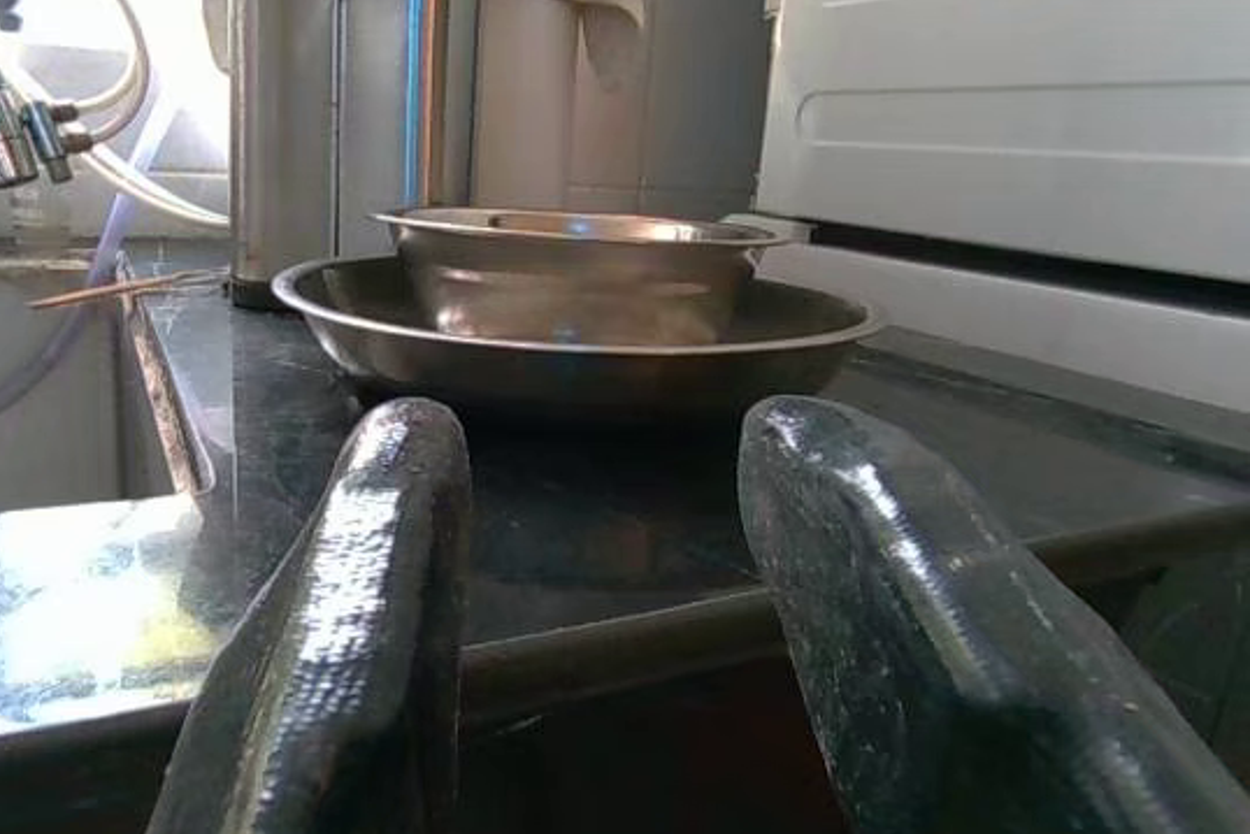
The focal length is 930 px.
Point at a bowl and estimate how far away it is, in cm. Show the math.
Location: (565, 277)
Edge pixels: (407, 270), (739, 285)
Size in the image = sqrt((739 - 407)^2 + (285 - 270)^2) = 332 px
Physical size ≈ 11.3 cm
Distance from the camera = focal length * physical size / size in the image = 930 * 11.3 / 332 = 31.7 cm
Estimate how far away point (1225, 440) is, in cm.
32.4
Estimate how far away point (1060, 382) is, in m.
0.398
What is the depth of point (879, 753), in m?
0.070
